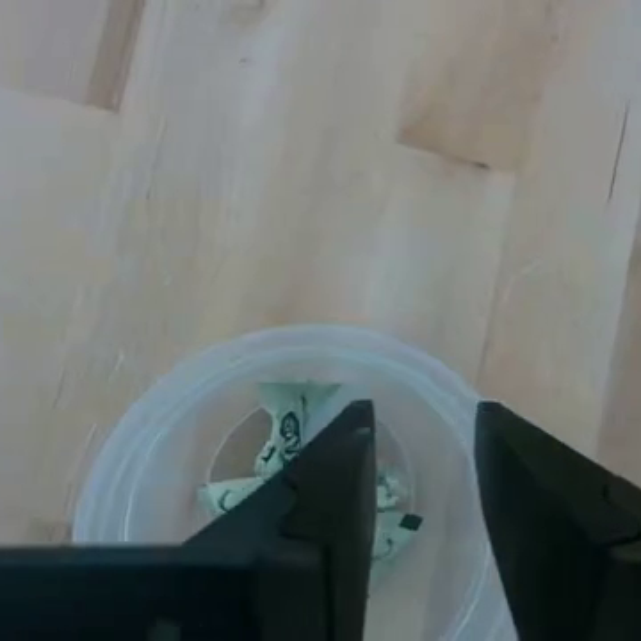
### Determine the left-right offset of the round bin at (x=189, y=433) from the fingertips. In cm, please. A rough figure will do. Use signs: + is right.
-7

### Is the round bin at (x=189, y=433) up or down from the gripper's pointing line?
down

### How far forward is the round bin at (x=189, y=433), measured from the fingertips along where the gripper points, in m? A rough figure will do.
0.07

